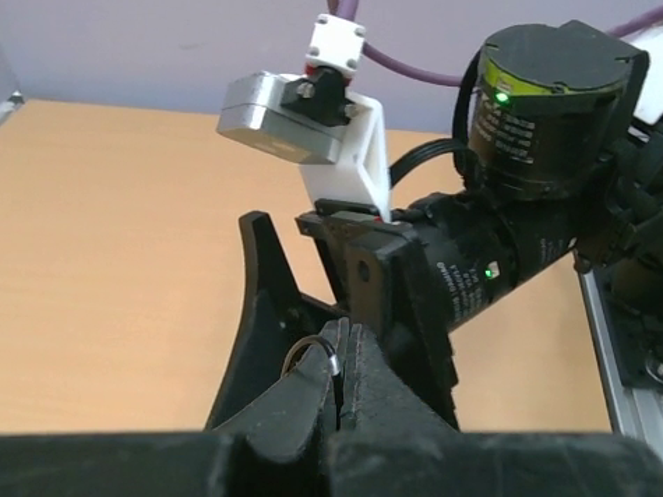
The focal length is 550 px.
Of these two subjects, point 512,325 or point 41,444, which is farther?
point 512,325

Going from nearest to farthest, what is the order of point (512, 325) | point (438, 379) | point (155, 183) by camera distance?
point (438, 379) < point (512, 325) < point (155, 183)

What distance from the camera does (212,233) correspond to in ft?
1.921

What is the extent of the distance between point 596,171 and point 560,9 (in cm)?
46.7

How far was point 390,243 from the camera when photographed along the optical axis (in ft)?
0.598

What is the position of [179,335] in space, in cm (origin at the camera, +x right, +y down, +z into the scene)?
(-13.3, 7.7, 48.8)

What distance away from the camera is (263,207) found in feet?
2.021

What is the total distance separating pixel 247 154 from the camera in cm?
69.2

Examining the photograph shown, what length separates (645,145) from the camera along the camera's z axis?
25.9 cm

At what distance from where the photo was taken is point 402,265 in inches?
7.02

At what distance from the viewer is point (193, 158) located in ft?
2.248

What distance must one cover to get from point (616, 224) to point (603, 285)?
28.1 cm

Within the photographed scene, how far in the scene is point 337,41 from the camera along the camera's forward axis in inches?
7.88

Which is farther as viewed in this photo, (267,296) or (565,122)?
(267,296)

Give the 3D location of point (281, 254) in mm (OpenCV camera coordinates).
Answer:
(-24, 3, 268)

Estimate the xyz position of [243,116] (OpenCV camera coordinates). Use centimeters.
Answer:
(-3.2, -4.9, 20.7)

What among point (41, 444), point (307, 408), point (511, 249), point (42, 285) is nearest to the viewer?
point (41, 444)

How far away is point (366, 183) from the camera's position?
21.4cm

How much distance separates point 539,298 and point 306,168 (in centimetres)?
35.7

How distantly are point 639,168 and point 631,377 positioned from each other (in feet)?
0.823

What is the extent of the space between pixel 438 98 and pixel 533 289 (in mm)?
312

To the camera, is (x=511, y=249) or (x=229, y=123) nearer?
(x=229, y=123)

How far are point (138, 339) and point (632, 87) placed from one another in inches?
16.55
